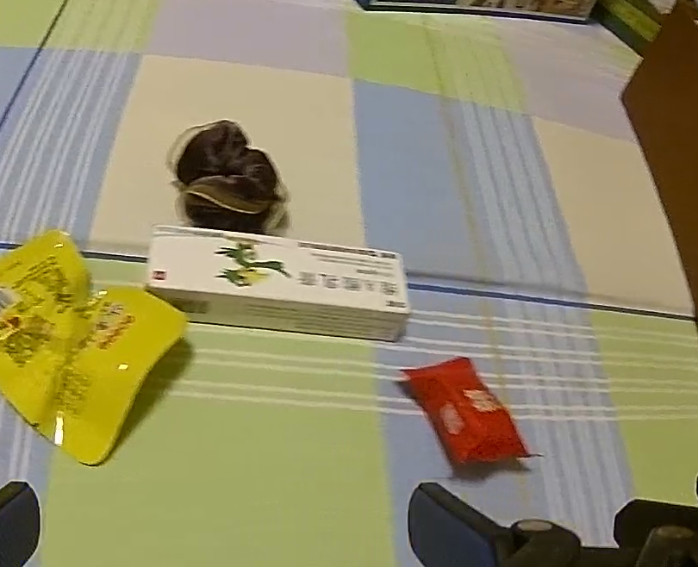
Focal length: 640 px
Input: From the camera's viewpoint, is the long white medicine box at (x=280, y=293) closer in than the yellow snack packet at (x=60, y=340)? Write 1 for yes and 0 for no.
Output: 0
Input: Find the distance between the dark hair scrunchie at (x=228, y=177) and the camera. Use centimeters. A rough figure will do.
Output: approx. 32 centimeters
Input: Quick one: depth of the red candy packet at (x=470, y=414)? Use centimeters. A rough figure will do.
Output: approx. 28 centimeters
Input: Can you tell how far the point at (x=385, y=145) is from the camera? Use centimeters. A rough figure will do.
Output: approx. 41 centimeters
